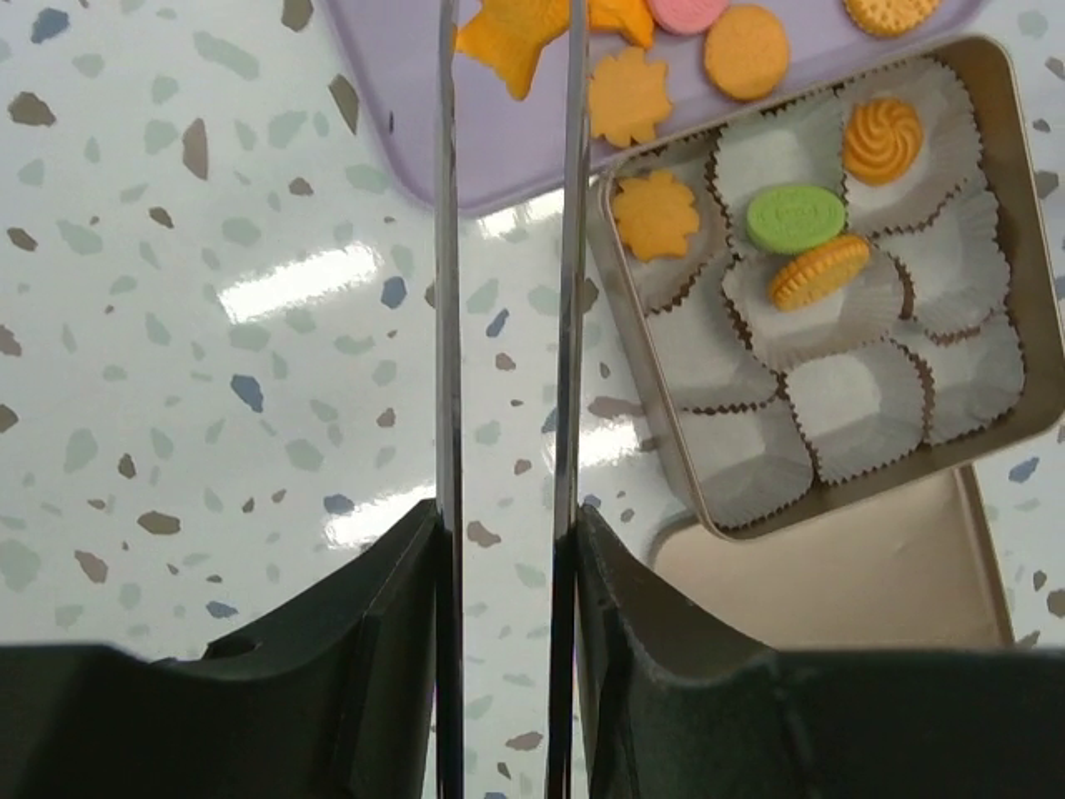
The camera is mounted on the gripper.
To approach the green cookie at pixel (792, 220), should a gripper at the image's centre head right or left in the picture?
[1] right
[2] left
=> 1
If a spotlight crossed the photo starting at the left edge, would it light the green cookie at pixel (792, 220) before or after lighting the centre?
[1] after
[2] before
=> 1
